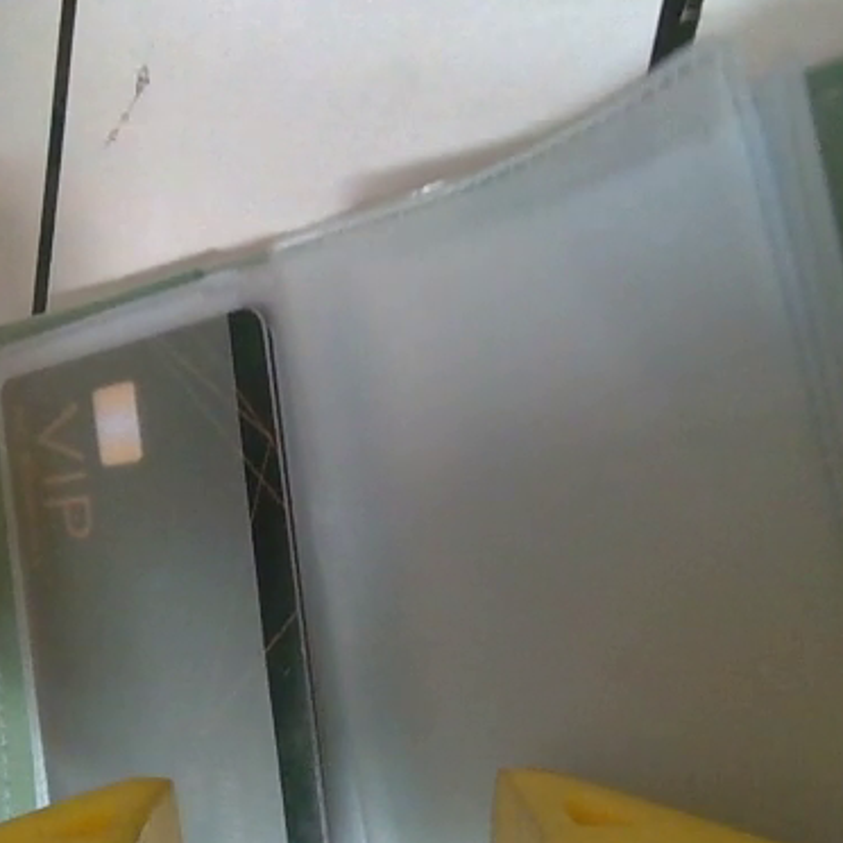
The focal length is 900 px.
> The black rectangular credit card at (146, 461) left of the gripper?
Yep
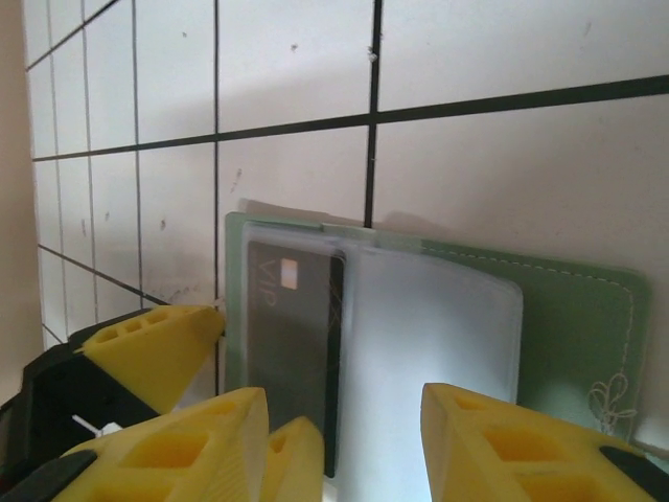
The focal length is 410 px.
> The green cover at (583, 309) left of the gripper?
Nope
